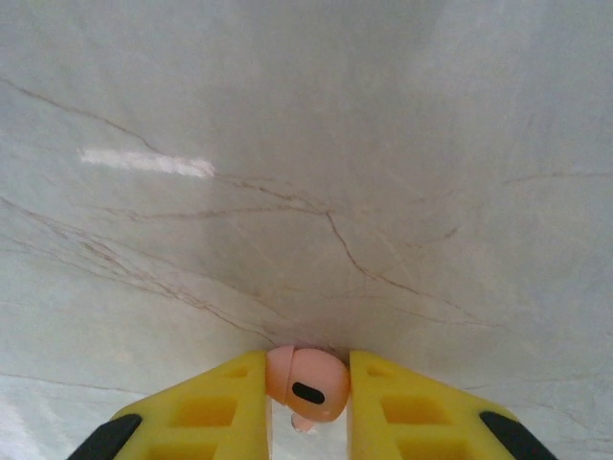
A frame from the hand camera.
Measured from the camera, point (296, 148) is 6.3 cm away.
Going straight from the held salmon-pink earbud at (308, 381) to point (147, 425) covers 3.5 cm.
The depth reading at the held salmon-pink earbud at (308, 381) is 8.4 cm.
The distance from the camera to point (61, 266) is 8.1 cm.
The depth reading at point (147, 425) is 6.0 cm.
